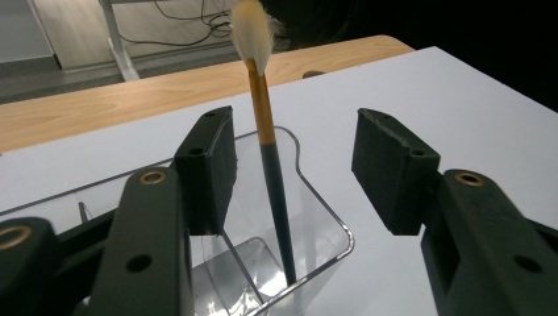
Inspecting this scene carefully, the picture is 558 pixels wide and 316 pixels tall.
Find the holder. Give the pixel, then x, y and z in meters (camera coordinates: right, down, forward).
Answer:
[316,217], at (0.017, 0.027, 0.129)

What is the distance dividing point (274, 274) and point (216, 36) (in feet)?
6.427

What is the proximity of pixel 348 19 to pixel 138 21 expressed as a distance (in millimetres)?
1351

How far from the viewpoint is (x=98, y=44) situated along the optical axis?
1.603 meters

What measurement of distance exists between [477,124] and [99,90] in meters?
0.447

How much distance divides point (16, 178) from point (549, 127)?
22.06 inches

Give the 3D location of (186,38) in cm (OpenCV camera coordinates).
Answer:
(-58.3, -75.0, 178.8)

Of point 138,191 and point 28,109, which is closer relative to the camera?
point 138,191

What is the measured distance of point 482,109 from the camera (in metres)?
0.367

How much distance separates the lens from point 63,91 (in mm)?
1284

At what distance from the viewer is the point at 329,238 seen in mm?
125

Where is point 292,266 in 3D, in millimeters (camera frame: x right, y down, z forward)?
(7, 58, 154)

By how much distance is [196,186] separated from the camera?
83 millimetres

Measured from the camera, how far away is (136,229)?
60mm

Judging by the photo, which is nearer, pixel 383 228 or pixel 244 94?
pixel 383 228

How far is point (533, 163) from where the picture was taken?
0.306 meters

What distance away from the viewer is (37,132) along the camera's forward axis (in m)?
0.269

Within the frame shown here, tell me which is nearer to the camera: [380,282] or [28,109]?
[380,282]
